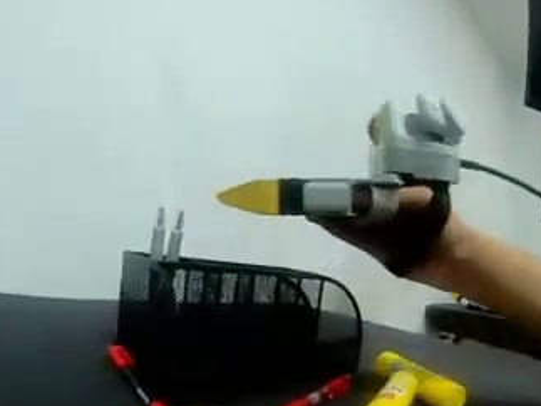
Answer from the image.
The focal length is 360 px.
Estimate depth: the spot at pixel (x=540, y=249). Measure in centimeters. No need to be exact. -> Close to 184 cm.
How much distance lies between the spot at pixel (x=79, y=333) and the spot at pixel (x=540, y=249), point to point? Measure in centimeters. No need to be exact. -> About 249 cm apart.
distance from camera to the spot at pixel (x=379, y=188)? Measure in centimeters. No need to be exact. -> 23 cm, roughly.
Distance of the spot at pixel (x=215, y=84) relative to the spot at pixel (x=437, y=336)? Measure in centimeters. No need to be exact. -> Around 120 cm, point to point.
